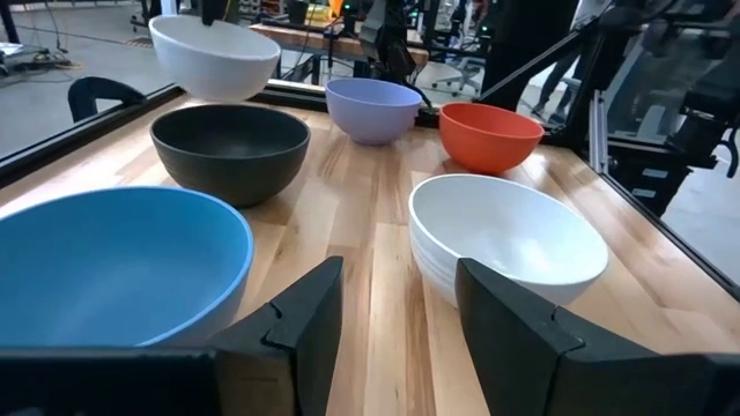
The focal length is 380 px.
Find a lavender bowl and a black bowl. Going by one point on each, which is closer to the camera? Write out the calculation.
Lavender bowl: at (374, 105), depth ≈ 50.5 cm
Black bowl: at (232, 148), depth ≈ 42.4 cm
Comparison: 42.4 < 50.5
Closer to the camera: black bowl
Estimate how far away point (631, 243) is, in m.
0.429
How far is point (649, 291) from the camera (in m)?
0.352
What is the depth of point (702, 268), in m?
0.400
